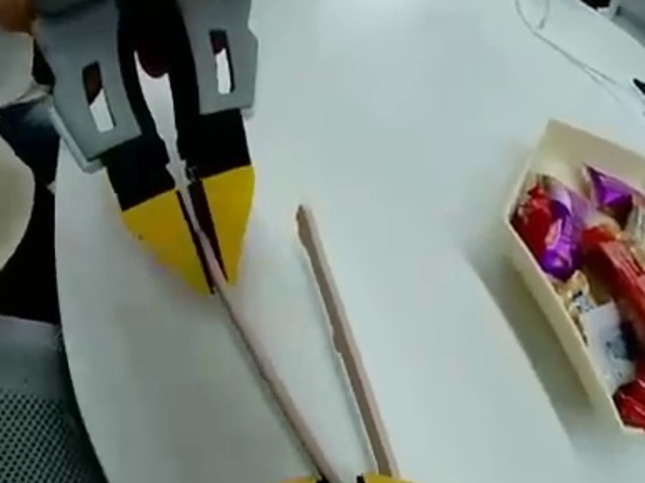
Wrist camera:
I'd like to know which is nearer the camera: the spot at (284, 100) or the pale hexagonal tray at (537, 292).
The pale hexagonal tray at (537, 292), by the look of it.
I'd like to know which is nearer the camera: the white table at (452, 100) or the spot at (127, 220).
The spot at (127, 220), by the look of it.
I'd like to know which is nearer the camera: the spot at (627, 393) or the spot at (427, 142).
The spot at (627, 393), by the look of it.
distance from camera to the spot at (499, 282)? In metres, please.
Somewhere near 0.165 m.
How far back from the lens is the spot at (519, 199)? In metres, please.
I'd estimate 0.156 m.
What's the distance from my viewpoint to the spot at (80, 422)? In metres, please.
0.145 m, roughly.
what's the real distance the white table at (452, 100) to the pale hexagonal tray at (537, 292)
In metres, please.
0.169 m
